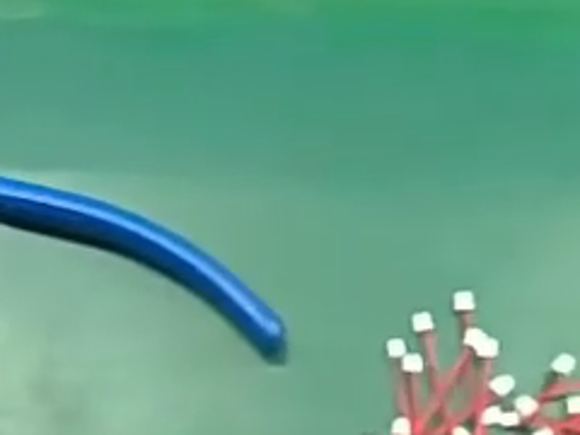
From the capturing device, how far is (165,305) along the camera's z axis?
376mm

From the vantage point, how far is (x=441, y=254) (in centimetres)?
107.8

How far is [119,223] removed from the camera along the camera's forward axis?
37.2 cm

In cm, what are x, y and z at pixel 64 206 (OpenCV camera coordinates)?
(-6.2, -0.3, 37.3)

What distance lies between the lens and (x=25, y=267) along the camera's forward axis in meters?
0.37

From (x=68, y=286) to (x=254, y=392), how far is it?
0.06 metres

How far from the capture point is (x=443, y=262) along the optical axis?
1078 millimetres

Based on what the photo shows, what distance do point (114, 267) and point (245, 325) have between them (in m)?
0.04

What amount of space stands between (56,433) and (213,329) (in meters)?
0.05

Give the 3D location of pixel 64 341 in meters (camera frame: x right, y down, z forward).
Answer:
(-0.061, 0.033, 0.364)

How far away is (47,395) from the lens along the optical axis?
1.167 ft

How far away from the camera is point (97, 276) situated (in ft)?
1.23

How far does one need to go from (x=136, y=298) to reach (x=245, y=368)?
3.6 cm

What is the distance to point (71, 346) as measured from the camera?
0.36m

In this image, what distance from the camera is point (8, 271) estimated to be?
0.37m

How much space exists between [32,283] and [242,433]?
70mm

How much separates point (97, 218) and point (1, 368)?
49 mm

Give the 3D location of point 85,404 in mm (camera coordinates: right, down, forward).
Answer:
(-54, 49, 356)
